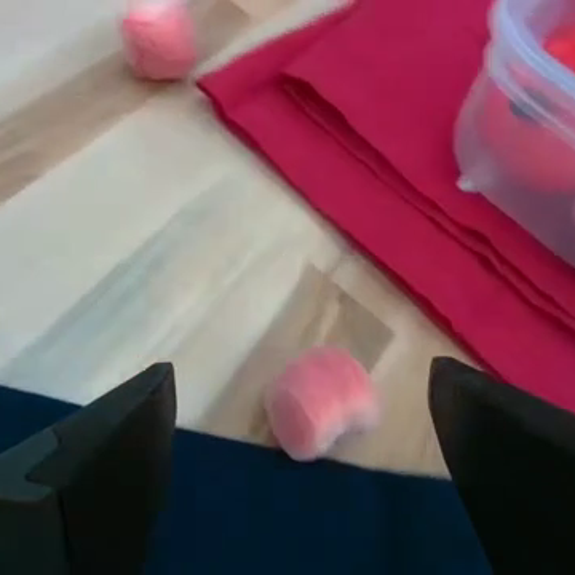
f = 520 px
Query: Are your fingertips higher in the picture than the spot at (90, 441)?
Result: yes
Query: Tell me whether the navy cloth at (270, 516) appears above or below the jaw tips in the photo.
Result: below
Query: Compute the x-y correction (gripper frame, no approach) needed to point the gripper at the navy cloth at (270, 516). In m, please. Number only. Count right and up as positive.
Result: (-0.005, -0.057)
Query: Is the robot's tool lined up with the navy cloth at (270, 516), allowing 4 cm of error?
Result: no
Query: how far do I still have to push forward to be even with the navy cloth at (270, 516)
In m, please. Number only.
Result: 0.022
